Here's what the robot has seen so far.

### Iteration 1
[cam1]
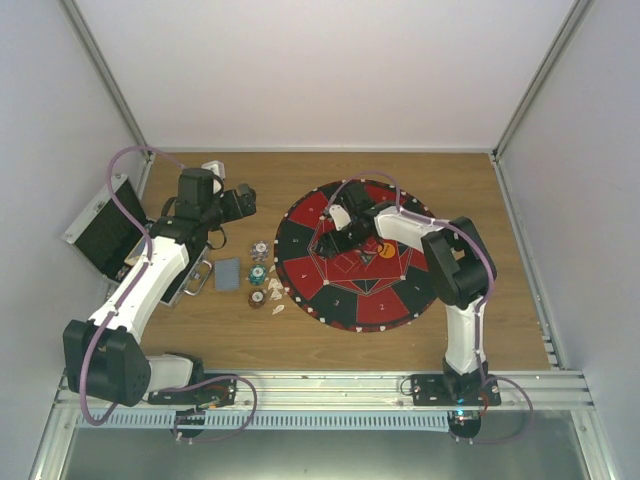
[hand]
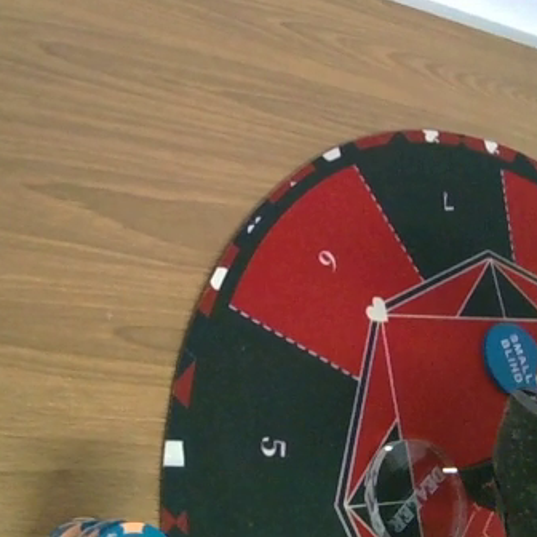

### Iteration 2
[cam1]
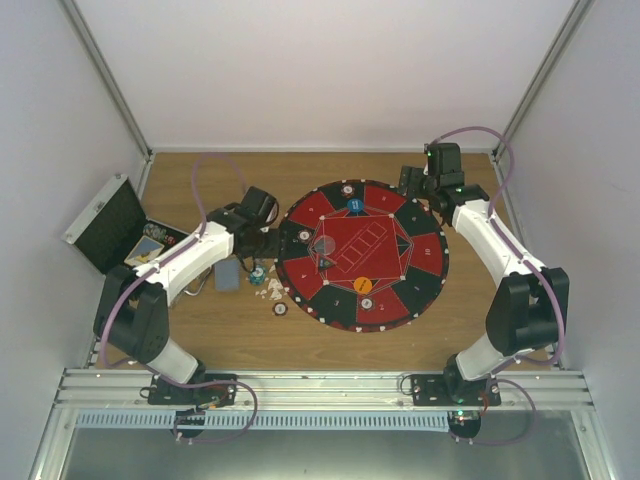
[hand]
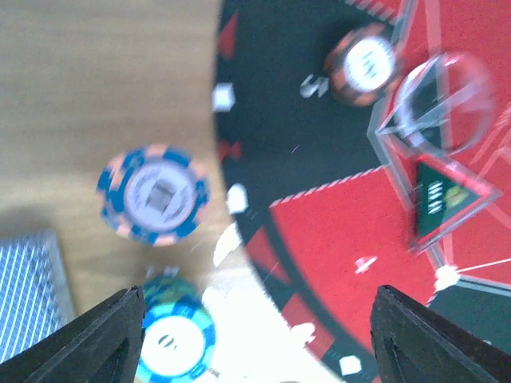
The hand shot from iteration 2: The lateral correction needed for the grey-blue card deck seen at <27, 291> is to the left.
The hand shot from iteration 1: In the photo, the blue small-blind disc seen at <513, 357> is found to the right of the gripper.
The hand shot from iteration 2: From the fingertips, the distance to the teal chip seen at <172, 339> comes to 6.7 cm.
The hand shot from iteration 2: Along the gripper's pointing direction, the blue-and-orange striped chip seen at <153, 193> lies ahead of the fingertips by 4.5 cm.
